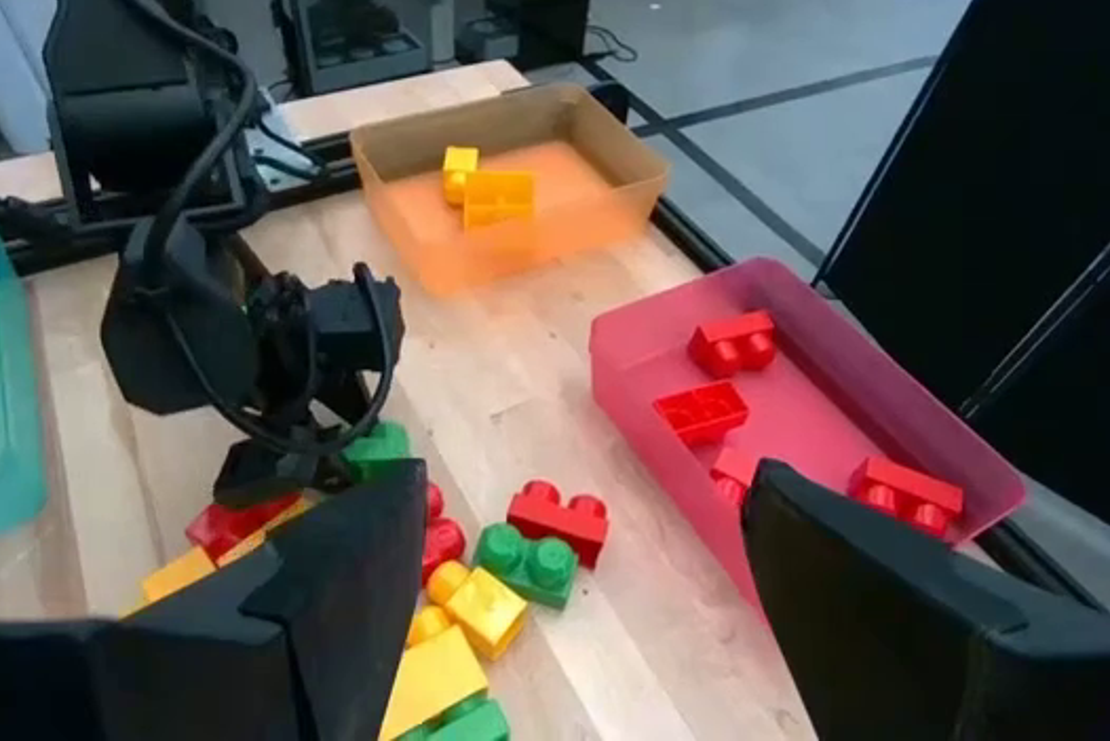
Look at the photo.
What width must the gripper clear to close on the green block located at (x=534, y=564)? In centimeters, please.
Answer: about 3.1 centimeters
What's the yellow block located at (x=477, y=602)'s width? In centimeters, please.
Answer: about 3.3 centimeters
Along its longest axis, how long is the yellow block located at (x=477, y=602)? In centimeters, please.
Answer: about 6.0 centimeters
